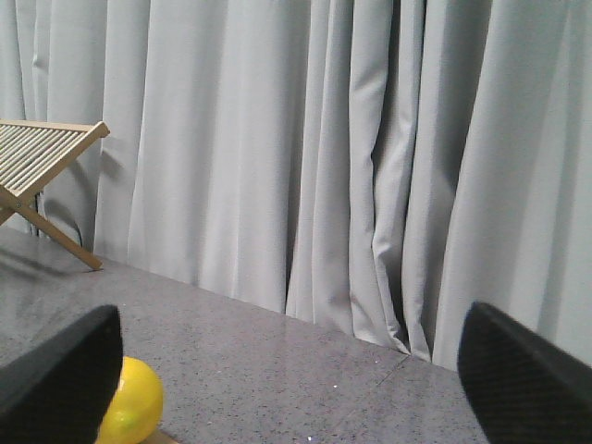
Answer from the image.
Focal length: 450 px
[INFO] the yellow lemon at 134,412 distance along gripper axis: 6 inches
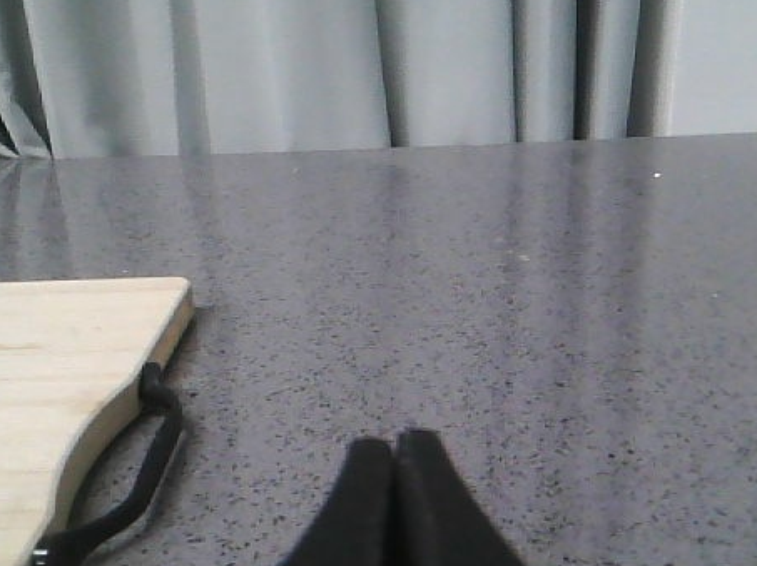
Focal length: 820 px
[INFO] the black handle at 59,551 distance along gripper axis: 4 inches
